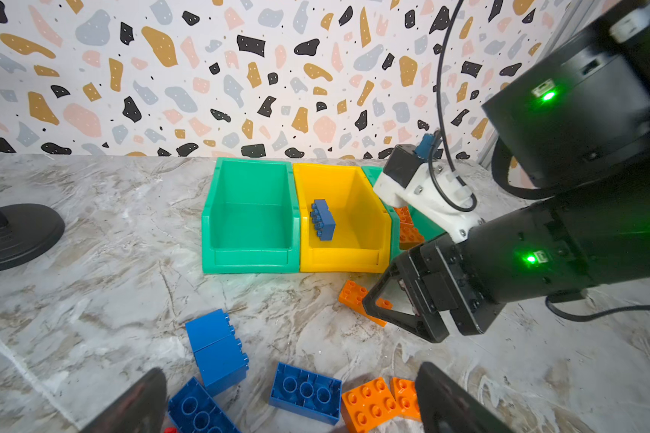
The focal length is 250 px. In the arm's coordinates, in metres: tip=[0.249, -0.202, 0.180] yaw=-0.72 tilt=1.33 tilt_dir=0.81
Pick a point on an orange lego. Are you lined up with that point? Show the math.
Orange lego: pixel (371, 408)
Where the gripper would land, going straight down: below the image
Offset right in the image ≈ 0.096 m
Offset up in the image ≈ 0.036 m
Image right, in the arm's axes = (cos(yaw), sin(yaw)) = (cos(-0.72), sin(-0.72)) = (0.752, -0.659)
Image up, in the arm's axes = (-sin(yaw), cos(yaw)) = (0.659, 0.752)
Move = offset right * image right + offset up * image up = 0.096 * (0.752, -0.659) + 0.036 * (0.659, 0.752) = (0.096, -0.036) m
Goal = tip + move = (0.249, -0.202) + (0.096, -0.036) = (0.345, -0.238) m
Distance to move = sqrt(0.096^2 + (-0.036)^2) = 0.103 m
Lined up (within 0.02 m)? 0.103 >= 0.02, so no
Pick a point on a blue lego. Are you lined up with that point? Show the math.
Blue lego: pixel (306, 392)
Where the gripper would land, going straight down: below the image
Offset right in the image ≈ 0.039 m
Offset up in the image ≈ 0.048 m
Image right, in the arm's axes = (cos(yaw), sin(yaw)) = (cos(-0.72), sin(-0.72)) = (0.752, -0.659)
Image up, in the arm's axes = (-sin(yaw), cos(yaw)) = (0.659, 0.752)
Move = offset right * image right + offset up * image up = 0.039 * (0.752, -0.659) + 0.048 * (0.659, 0.752) = (0.061, 0.010) m
Goal = tip + move = (0.249, -0.202) + (0.061, 0.010) = (0.310, -0.192) m
Distance to move = sqrt(0.061^2 + 0.010^2) = 0.062 m
Lined up (within 0.02 m)? 0.062 >= 0.02, so no
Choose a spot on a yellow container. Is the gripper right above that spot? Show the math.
Yellow container: pixel (356, 250)
Where the gripper would land, going straight down: below the image
Offset right in the image ≈ 0.107 m
Offset up in the image ≈ 0.199 m
Image right, in the arm's axes = (cos(yaw), sin(yaw)) = (cos(-0.72), sin(-0.72)) = (0.752, -0.659)
Image up, in the arm's axes = (-sin(yaw), cos(yaw)) = (0.659, 0.752)
Move = offset right * image right + offset up * image up = 0.107 * (0.752, -0.659) + 0.199 * (0.659, 0.752) = (0.212, 0.079) m
Goal = tip + move = (0.249, -0.202) + (0.212, 0.079) = (0.461, -0.123) m
Distance to move = sqrt(0.212^2 + 0.079^2) = 0.226 m
Lined up (within 0.02 m)? 0.226 >= 0.02, so no
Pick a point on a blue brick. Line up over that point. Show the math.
Blue brick: pixel (220, 360)
Where the gripper would land, going straight down: below the image
Offset right in the image ≈ -0.043 m
Offset up in the image ≈ 0.065 m
Image right, in the arm's axes = (cos(yaw), sin(yaw)) = (cos(-0.72), sin(-0.72)) = (0.752, -0.659)
Image up, in the arm's axes = (-sin(yaw), cos(yaw)) = (0.659, 0.752)
Move = offset right * image right + offset up * image up = -0.043 * (0.752, -0.659) + 0.065 * (0.659, 0.752) = (0.010, 0.077) m
Goal = tip + move = (0.249, -0.202) + (0.010, 0.077) = (0.259, -0.125) m
Distance to move = sqrt(0.010^2 + 0.077^2) = 0.078 m
Already lined up (within 0.02 m)? 0.078 >= 0.02, so no
